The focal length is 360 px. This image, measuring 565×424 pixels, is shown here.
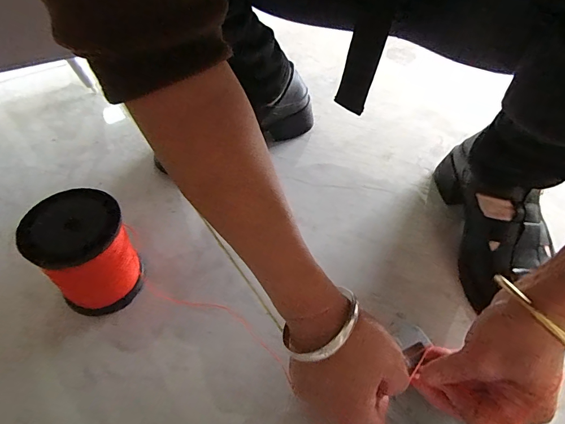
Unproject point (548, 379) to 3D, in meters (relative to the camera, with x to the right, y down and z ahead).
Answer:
(0.177, 0.112, 0.245)

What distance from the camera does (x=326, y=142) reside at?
56.8 centimetres

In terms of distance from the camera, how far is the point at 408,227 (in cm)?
46.0

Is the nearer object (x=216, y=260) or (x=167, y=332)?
(x=167, y=332)

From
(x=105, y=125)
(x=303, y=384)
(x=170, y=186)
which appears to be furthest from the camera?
(x=105, y=125)

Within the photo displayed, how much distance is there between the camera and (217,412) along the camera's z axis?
322 millimetres

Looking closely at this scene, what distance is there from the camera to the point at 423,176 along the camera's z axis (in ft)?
1.689

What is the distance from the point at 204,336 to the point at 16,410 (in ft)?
0.585

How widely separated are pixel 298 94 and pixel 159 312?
0.354 meters

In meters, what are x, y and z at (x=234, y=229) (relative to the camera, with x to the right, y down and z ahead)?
(-0.033, 0.012, 0.242)

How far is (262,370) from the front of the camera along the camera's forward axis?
0.344 metres

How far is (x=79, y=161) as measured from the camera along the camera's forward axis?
0.520 metres

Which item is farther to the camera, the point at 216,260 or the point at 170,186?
the point at 170,186

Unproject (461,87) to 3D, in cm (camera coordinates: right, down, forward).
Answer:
(29.3, -20.5, 59.8)

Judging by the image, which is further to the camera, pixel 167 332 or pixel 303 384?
pixel 167 332

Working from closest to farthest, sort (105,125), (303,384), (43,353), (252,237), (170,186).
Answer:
(252,237)
(303,384)
(43,353)
(170,186)
(105,125)

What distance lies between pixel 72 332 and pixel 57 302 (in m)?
0.043

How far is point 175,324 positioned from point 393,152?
0.385m

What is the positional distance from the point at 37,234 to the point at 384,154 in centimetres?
44.7

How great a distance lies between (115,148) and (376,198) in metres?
0.400

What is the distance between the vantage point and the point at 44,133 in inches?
22.54

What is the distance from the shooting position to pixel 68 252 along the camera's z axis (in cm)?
29.8

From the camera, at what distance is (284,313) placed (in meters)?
0.267
